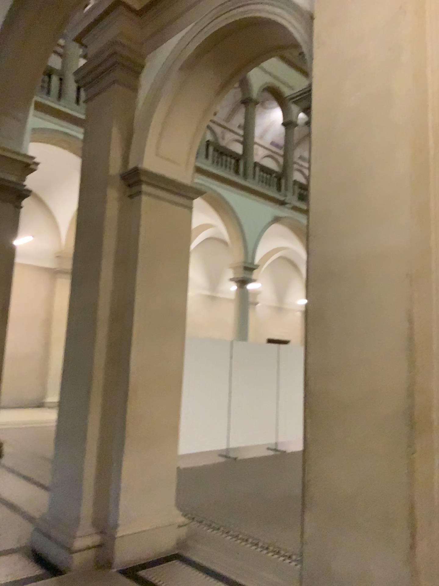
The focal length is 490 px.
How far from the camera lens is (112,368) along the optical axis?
4035 millimetres

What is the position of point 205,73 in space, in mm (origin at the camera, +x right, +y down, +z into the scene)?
(-123, -1828, 4113)

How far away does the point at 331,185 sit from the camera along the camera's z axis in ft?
8.02

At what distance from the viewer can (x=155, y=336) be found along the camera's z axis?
418cm

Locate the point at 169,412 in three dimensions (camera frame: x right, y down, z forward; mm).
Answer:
(-436, 1026, 4172)

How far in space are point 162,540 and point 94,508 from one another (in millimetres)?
628

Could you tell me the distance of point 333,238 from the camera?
239 cm

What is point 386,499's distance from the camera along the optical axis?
2.05m

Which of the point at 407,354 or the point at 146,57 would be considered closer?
the point at 407,354

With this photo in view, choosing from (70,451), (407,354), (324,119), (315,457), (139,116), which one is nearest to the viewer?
(407,354)

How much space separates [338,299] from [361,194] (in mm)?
507

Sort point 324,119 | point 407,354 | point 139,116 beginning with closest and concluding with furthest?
point 407,354
point 324,119
point 139,116

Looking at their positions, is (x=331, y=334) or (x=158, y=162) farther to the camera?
(x=158, y=162)

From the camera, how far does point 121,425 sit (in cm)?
393

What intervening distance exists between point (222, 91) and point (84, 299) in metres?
2.17

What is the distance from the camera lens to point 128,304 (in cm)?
411

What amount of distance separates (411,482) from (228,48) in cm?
334

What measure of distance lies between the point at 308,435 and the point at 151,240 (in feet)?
7.97

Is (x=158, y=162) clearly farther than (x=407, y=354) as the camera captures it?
Yes

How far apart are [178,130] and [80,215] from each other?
1158 millimetres

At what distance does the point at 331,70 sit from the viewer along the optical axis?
2549 millimetres

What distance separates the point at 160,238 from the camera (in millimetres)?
4285

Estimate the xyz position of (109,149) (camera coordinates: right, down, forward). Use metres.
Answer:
(-0.96, -1.24, 4.25)
